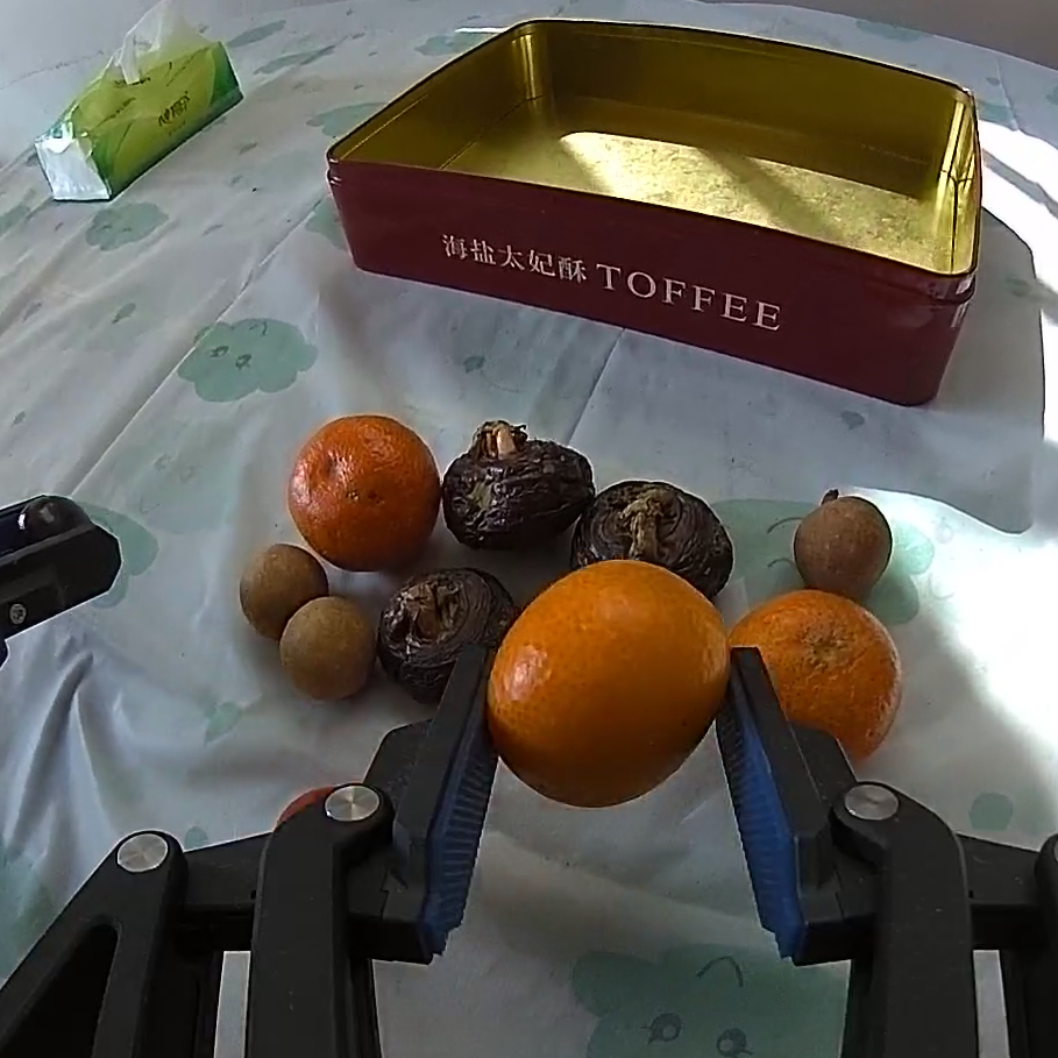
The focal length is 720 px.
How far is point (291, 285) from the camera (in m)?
0.268
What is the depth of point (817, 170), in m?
0.303
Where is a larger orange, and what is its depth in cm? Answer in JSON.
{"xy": [609, 679], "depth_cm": 9.7}
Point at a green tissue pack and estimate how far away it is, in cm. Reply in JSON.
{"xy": [169, 79], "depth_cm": 36.0}
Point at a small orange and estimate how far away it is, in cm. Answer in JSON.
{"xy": [835, 668], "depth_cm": 13.5}
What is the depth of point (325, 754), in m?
0.156
